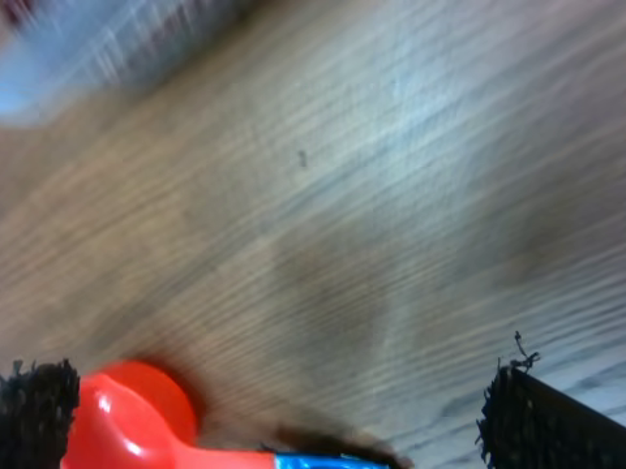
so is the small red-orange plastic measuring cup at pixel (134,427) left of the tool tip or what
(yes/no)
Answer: yes
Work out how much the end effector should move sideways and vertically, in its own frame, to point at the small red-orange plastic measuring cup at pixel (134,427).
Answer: left: 6.9 centimeters, down: 9.0 centimeters
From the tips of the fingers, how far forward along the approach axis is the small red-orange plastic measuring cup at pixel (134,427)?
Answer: 6.5 centimeters
